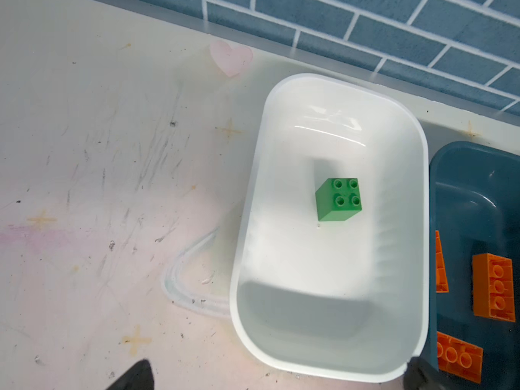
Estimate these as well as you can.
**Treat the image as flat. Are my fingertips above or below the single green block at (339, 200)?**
below

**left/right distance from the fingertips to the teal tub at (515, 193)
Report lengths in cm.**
28.1 centimeters to the right

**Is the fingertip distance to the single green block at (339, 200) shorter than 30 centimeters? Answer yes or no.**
yes

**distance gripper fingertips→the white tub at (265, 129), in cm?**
18.2 centimeters

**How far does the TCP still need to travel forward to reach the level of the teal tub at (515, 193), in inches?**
8.5 inches

